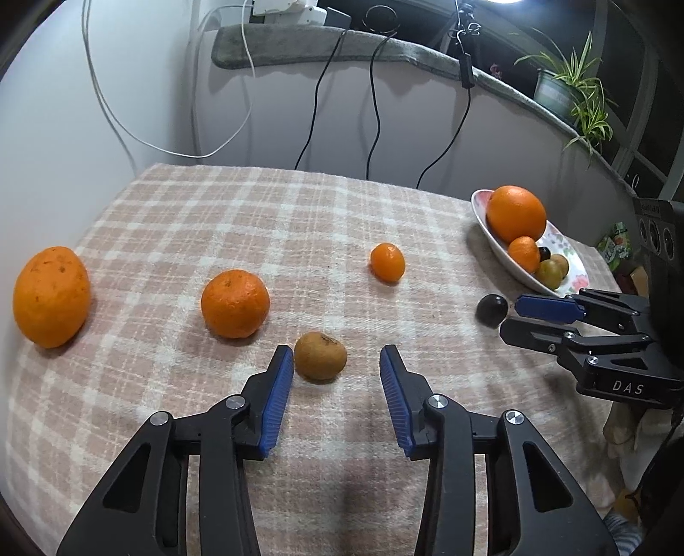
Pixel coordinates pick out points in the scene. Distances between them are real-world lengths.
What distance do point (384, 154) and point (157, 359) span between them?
466 mm

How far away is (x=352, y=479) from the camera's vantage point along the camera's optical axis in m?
0.100

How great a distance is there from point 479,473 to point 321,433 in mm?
96

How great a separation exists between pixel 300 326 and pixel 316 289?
0.101 ft

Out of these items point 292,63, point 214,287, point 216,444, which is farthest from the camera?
point 292,63

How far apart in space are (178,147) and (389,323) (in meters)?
0.437

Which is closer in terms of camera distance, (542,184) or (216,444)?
(216,444)

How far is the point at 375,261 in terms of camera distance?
18.5 cm

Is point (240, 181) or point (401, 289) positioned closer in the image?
point (401, 289)

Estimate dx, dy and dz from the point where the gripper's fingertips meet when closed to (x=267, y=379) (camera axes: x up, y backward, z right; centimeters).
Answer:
(0.0, 4.1, -2.5)

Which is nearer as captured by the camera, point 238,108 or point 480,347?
point 480,347

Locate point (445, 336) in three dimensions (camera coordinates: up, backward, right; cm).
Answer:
(-3.6, -16.7, 7.4)

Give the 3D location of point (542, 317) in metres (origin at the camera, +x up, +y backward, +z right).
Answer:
(-0.026, -0.157, 0.160)

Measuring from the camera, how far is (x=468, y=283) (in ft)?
0.676

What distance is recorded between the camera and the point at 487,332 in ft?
0.574

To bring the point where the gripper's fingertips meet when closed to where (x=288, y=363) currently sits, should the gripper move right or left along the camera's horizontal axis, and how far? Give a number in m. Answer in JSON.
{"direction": "left", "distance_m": 0.020}

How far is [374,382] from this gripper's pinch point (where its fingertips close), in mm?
30

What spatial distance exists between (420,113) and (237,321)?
0.444m

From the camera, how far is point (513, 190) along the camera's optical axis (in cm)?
21.8

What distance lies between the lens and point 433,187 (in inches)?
19.15

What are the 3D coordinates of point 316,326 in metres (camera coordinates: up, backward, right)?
(-0.026, -0.158, -0.013)

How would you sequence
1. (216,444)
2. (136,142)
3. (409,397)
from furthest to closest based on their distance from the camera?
(136,142) → (409,397) → (216,444)

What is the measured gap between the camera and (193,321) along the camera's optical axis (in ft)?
0.465

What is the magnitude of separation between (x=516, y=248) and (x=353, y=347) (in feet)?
0.605

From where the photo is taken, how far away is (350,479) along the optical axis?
0.100 metres

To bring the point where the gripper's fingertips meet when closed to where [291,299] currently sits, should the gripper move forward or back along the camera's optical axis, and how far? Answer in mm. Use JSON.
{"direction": "forward", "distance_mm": 37}

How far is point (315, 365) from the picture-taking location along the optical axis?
0.126 m
